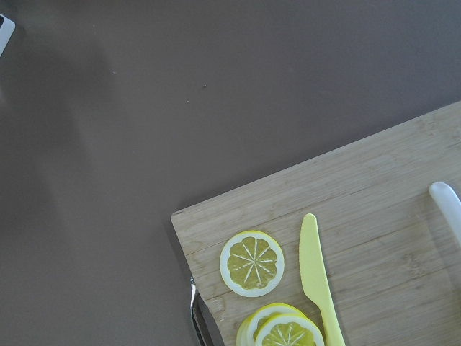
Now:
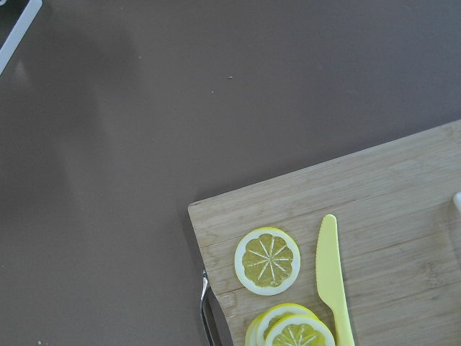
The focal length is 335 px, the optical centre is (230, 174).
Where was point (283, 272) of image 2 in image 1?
[268, 273]
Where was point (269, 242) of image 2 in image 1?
[253, 245]
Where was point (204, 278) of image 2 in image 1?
[192, 285]
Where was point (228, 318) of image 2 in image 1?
[218, 322]
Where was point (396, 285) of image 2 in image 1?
[379, 277]
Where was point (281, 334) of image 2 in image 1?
[270, 334]
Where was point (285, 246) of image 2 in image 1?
[268, 248]
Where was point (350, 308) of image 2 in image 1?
[336, 303]
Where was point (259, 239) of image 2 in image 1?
[242, 243]
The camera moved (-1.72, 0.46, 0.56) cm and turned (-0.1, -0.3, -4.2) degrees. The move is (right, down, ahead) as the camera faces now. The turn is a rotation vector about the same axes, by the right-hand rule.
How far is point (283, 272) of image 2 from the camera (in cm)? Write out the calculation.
In image 1: (268, 273)
Lens distortion: small
Corrected for the turn = (268, 273) rotated by (0.1, 0.3, 4.2) degrees = (262, 275)
Shift in x = 262 - 283 = -21 px
Pixels from centre = 262 - 230 = 32 px
Depth = (focal length * move right - pixels from centre * move ahead) / shift = (335 * (-1.72) - 32 * 0.56) / (-21) = (-576.2 - 17.92) / (-21) = -594.12 / (-21) = 28.3 cm
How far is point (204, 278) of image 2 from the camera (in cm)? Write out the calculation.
In image 1: (192, 285)
Lens distortion: small
Corrected for the turn = (192, 285) rotated by (0.1, 0.3, 4.2) degrees = (186, 281)
Shift in x = 186 - 204 = -18 px
Pixels from centre = 186 - 230 = -44 px
Depth = (focal length * move right - pixels from centre * move ahead) / shift = (335 * (-1.72) - (-44) * 0.56) / (-18) = (-576.2 - (-24.64)) / (-18) = -551.56 / (-18) = 30.6 cm
